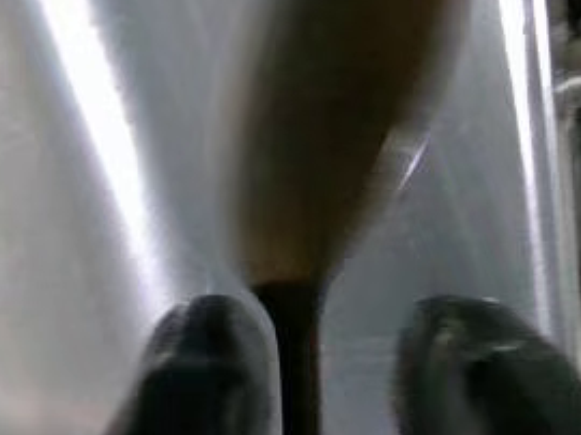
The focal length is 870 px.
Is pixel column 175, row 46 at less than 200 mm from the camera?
no
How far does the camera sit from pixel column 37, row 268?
It's roughly 327 mm from the lens.
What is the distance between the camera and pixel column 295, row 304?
The depth is 107 mm.
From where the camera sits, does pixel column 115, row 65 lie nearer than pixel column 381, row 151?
no
